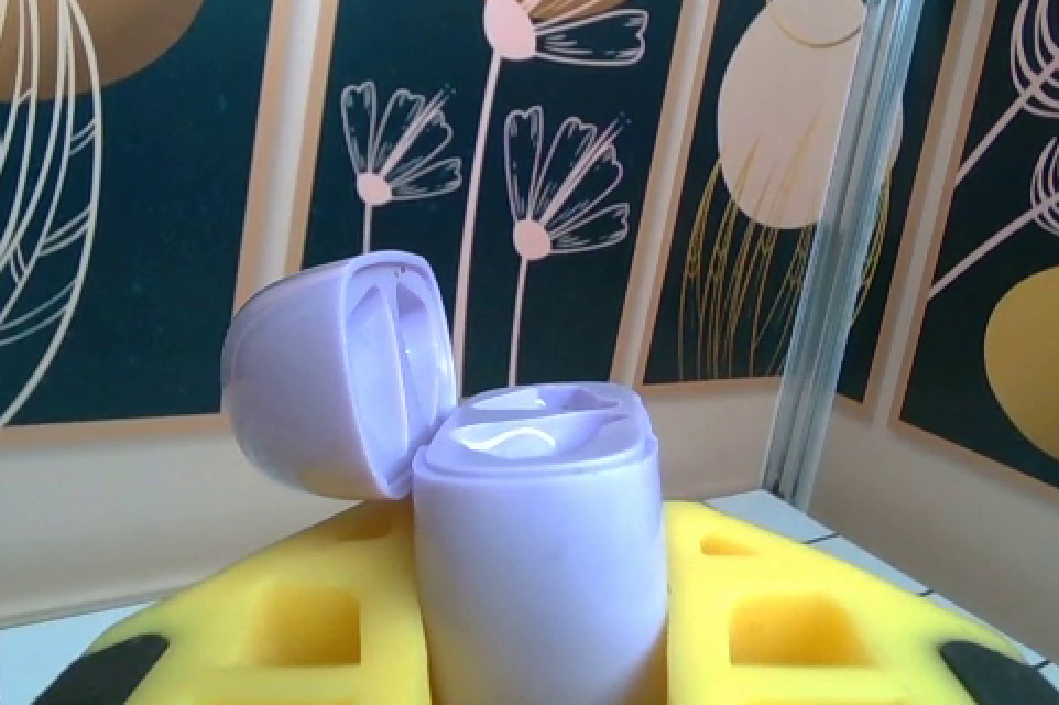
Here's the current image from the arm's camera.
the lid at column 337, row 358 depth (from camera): 7.2 cm
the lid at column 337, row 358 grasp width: 2.3 cm
